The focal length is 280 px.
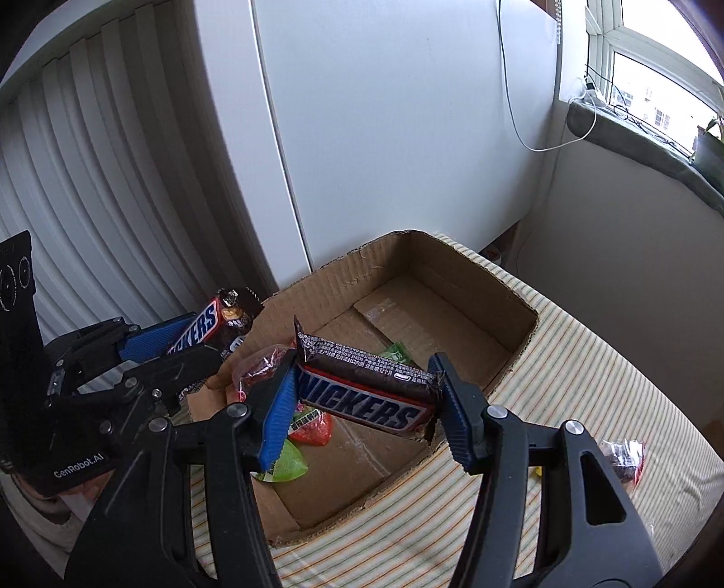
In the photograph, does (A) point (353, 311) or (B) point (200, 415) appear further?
(A) point (353, 311)

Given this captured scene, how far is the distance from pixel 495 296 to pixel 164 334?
0.807 feet

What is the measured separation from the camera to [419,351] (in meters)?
0.247

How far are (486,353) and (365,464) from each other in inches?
5.72

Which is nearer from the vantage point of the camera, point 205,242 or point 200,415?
point 200,415

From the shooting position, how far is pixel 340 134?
0.683 ft

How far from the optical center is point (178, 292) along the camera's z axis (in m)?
0.320

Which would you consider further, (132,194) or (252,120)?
(132,194)

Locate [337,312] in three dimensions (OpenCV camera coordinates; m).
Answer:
(-0.026, 0.026, 0.282)

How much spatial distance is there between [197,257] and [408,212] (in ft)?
0.892

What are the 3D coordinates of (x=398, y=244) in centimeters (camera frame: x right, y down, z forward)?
(3.7, -4.4, 28.6)

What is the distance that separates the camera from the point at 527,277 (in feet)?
2.412

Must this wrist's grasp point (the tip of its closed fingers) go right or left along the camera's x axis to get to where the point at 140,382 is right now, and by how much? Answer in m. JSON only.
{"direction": "left", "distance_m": 0.095}

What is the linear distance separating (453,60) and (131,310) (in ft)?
1.651

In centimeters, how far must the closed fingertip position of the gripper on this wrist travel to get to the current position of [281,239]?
14.1

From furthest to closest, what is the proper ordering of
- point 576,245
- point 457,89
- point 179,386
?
point 576,245 > point 457,89 > point 179,386

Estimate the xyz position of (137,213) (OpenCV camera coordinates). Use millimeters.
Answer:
(-256, -82, 231)

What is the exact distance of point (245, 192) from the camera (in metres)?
0.180

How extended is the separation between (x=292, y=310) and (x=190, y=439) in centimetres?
18.7

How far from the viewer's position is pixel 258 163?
174 mm

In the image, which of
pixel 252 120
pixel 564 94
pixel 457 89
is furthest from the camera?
pixel 564 94

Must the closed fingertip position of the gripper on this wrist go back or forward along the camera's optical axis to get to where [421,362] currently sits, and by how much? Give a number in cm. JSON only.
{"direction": "forward", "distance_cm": 10.9}

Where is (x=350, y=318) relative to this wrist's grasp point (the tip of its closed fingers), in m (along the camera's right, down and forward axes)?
(-0.014, -0.004, 0.152)

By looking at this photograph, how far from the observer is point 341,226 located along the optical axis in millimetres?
269

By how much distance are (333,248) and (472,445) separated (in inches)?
9.34

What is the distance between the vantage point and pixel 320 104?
0.180 m

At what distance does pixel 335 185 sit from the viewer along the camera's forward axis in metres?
0.236
